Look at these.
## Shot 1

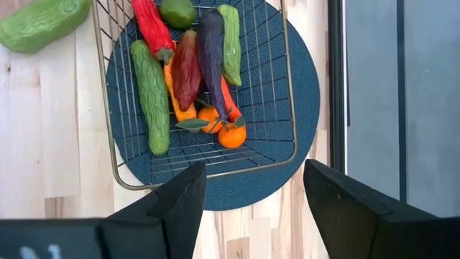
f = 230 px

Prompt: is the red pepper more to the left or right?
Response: left

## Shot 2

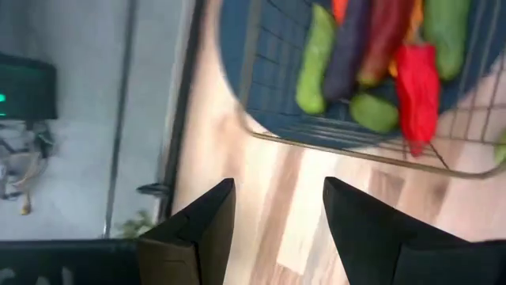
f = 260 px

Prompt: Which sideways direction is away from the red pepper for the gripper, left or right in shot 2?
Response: left

